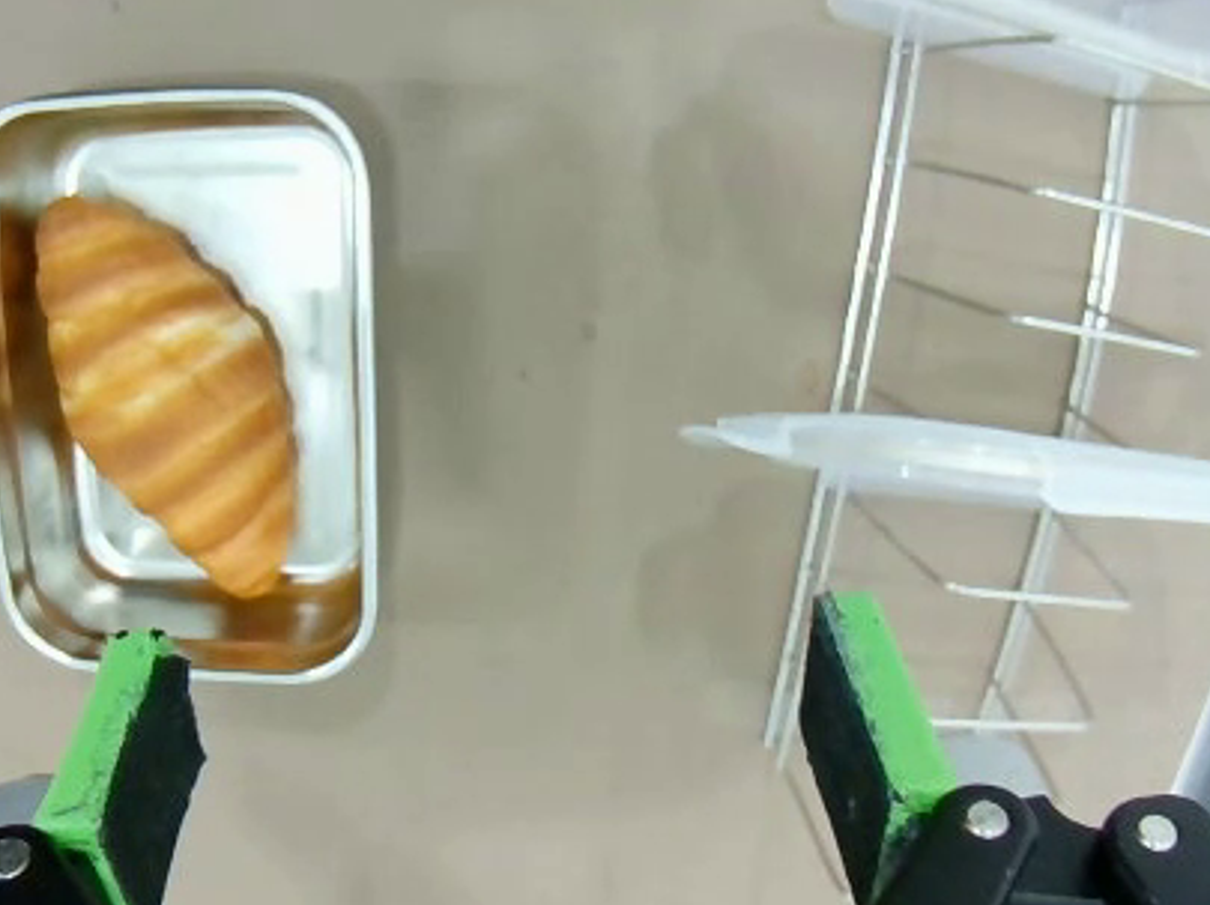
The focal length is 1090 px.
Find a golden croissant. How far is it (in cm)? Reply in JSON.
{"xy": [168, 371], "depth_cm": 32.7}
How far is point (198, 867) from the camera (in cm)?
43.0
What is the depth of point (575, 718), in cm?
40.1
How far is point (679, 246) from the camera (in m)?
0.354
